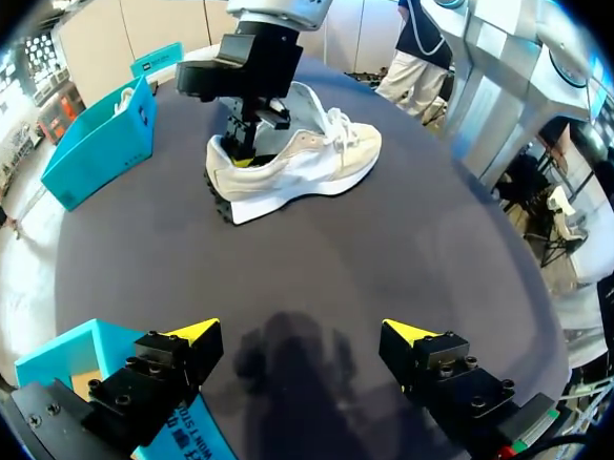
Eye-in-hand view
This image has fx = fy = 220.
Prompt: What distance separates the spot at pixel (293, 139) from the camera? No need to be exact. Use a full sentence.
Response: The distance from the camera to the spot at pixel (293, 139) is 0.24 metres.

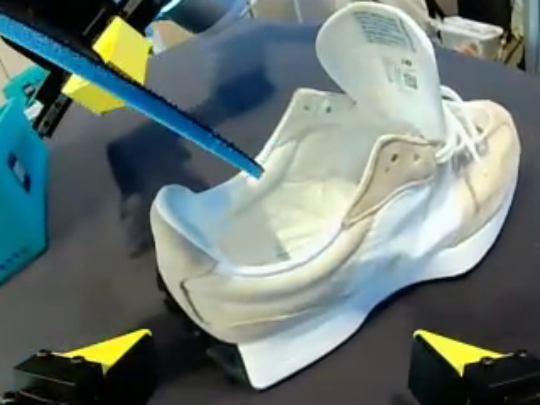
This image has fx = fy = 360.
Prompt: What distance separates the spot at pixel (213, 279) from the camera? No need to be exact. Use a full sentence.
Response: The distance from the camera to the spot at pixel (213, 279) is 0.15 metres.

